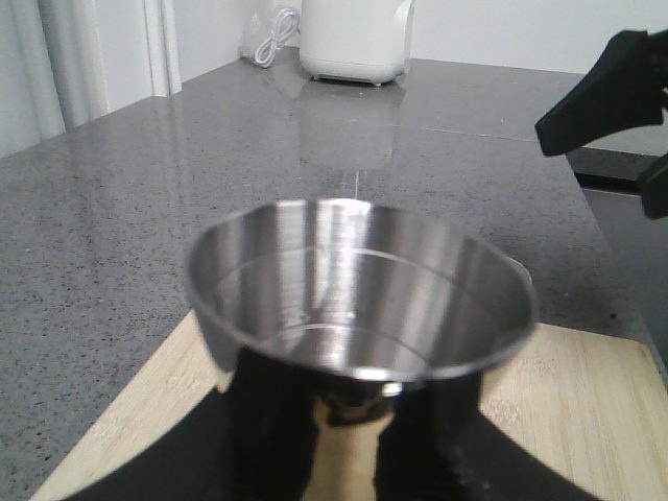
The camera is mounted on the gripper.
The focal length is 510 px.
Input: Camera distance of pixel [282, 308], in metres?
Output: The depth is 0.125 metres.
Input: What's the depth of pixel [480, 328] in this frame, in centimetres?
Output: I'd say 10.8 centimetres.
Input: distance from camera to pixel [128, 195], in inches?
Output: 19.8 inches or so.
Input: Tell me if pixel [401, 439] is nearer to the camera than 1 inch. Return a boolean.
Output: false
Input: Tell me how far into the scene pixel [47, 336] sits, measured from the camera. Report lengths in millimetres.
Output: It's about 321 millimetres away.
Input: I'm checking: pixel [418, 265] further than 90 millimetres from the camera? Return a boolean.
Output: true
